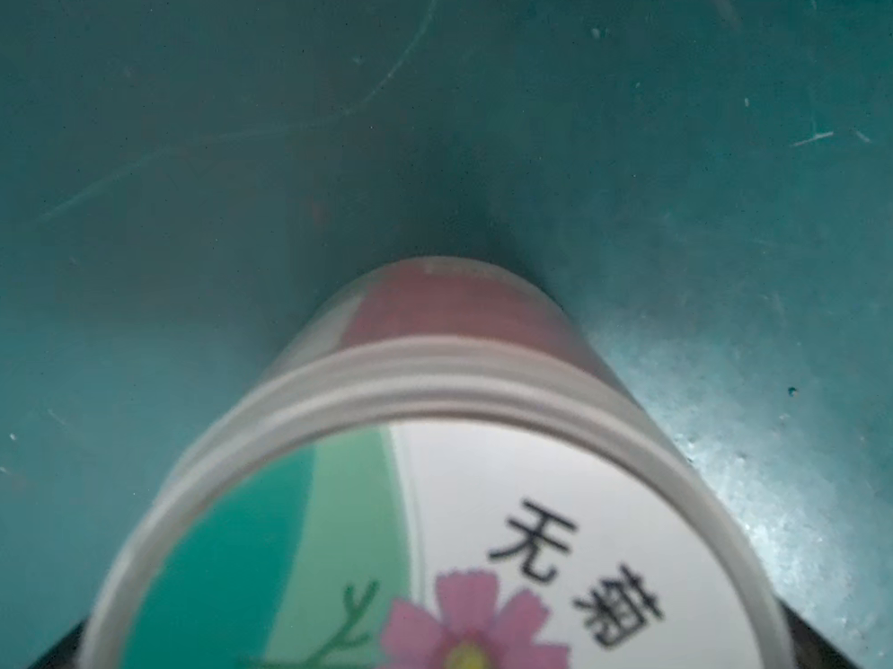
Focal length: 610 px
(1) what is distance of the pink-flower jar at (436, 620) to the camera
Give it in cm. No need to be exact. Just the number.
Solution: 7
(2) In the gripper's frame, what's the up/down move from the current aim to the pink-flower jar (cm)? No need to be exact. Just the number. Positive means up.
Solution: +3
